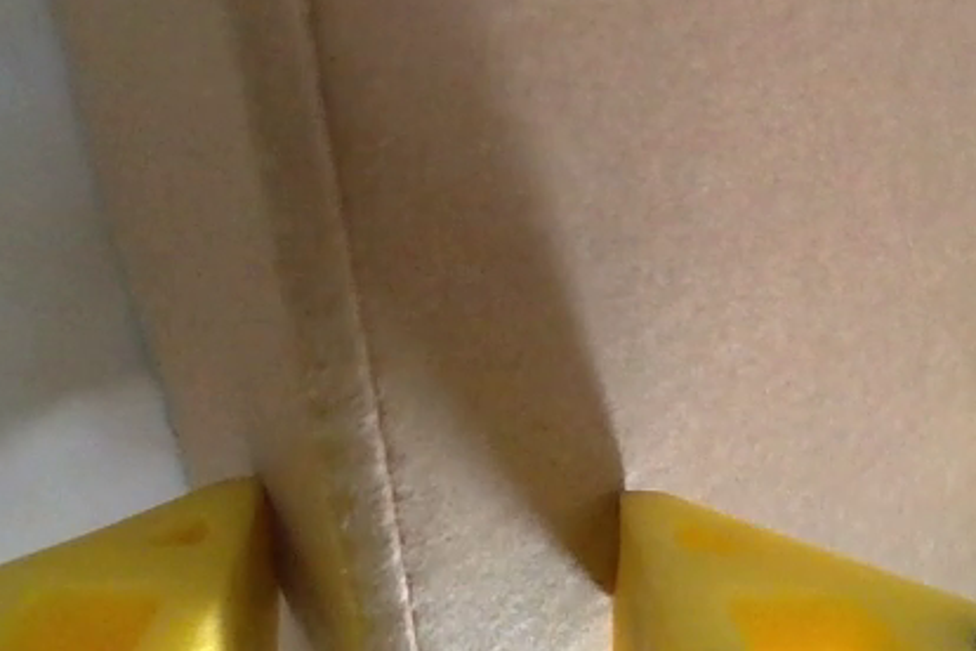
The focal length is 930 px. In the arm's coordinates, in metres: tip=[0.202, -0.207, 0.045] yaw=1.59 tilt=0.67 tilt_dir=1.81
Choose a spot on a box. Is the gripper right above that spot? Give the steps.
Box: pixel (689, 95)
Going straight down, the gripper lands at: (445, 535)
Offset right in the picture ~ 0.021 m
Offset up in the picture ~ 0.044 m
Picture right, in the arm's axes = (cos(yaw), sin(yaw)) = (cos(1.59), sin(1.59)) = (-0.019, 1.000)
Picture up, in the arm's axes = (-sin(yaw), cos(yaw)) = (-1.000, -0.019)
Move = offset right * picture right + offset up * picture up = 0.021 * (-0.019, 1.000) + 0.044 * (-1.000, -0.019) = (-0.044, 0.020) m
New position = tip + move = (0.202, -0.207) + (-0.044, 0.020) = (0.158, -0.187) m
Distance to move = sqrt((-0.044)**2 + 0.020**2) = 0.048 m
Lined up (within 0.02 m)? 0.048 >= 0.02, so no
